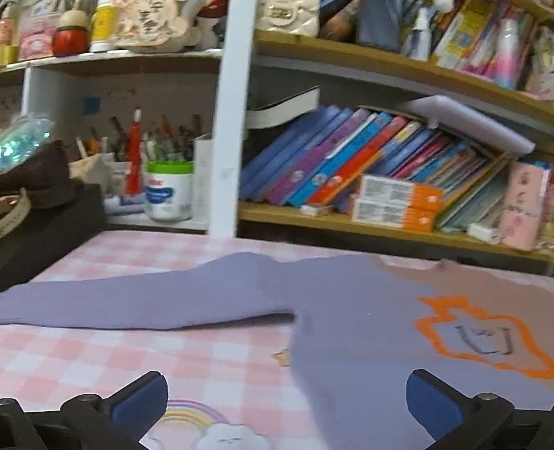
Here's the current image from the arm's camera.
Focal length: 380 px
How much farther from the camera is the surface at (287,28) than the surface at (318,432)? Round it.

34 centimeters

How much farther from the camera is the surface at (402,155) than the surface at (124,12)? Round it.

14 centimeters

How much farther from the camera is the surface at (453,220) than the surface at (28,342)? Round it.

42 centimeters

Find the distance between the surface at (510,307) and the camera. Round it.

41 centimeters

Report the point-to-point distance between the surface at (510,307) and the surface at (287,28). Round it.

51 centimeters

